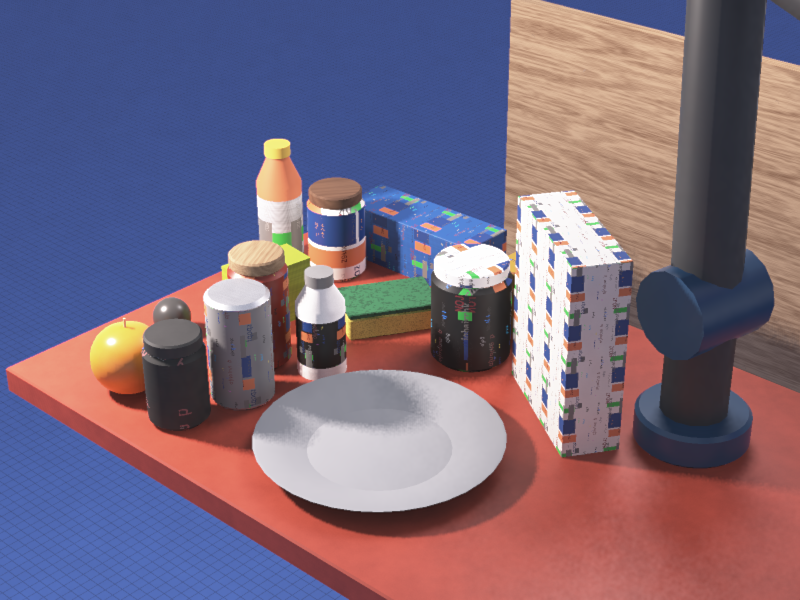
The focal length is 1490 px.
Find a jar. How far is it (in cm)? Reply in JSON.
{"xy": [471, 307], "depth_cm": 153.1}
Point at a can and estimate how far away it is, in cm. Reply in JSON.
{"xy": [239, 343], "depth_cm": 146.9}
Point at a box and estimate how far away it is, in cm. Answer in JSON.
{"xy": [571, 321], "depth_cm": 136.3}
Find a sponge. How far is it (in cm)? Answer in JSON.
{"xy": [387, 307], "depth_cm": 163.5}
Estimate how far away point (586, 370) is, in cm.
139.3
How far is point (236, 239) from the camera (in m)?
3.554
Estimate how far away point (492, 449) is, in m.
1.420
